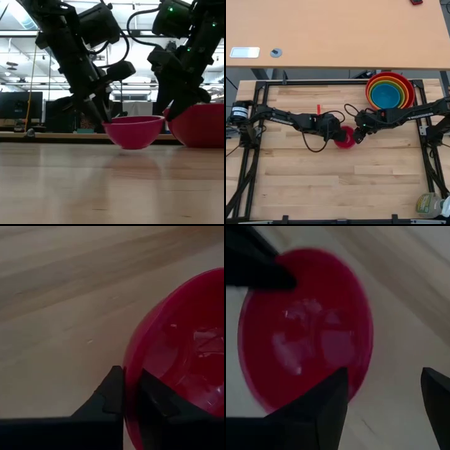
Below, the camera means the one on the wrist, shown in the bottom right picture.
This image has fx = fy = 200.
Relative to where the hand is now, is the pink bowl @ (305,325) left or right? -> The pink bowl @ (305,325)? left.
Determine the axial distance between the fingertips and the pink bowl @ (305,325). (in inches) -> About 2.2 inches.
